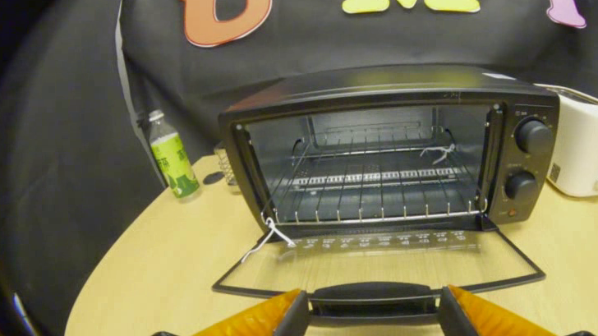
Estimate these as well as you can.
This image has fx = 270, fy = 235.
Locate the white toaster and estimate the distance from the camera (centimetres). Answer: (588, 144), 18.5 centimetres
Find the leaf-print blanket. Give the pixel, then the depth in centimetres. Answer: Not in view.
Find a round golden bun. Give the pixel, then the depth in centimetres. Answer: Not in this picture.
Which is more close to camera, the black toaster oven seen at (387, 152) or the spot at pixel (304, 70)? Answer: black toaster oven seen at (387, 152)
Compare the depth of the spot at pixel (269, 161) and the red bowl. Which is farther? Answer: Not found.
